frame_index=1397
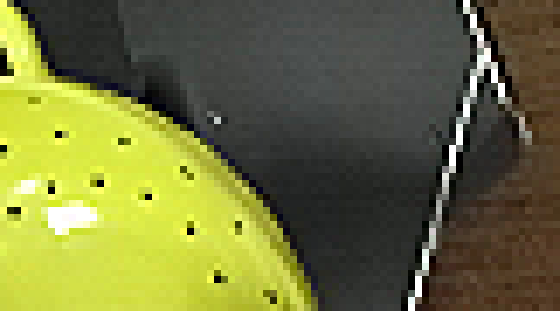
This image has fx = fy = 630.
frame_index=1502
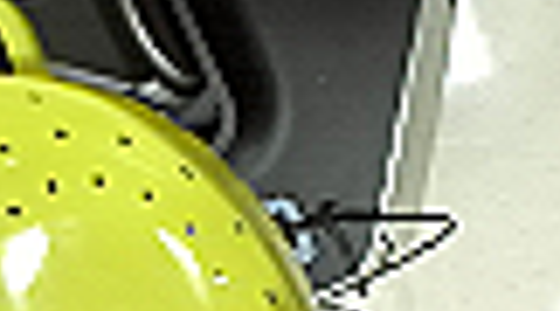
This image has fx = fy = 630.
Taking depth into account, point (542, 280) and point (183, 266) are 72.8 cm apart.
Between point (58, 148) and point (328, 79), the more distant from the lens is point (328, 79).
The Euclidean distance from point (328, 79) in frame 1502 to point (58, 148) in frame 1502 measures 30.0 cm.
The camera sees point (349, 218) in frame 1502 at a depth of 43.8 cm.
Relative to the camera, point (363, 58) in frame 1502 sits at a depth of 41.8 cm.
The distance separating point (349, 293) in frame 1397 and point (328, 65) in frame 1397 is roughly 14.4 cm.
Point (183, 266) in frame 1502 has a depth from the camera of 15.4 cm.
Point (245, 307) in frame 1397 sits 14.8 cm from the camera.
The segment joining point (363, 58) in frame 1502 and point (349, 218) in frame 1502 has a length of 10.8 cm.
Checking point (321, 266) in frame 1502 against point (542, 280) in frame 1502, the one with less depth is point (321, 266) in frame 1502.
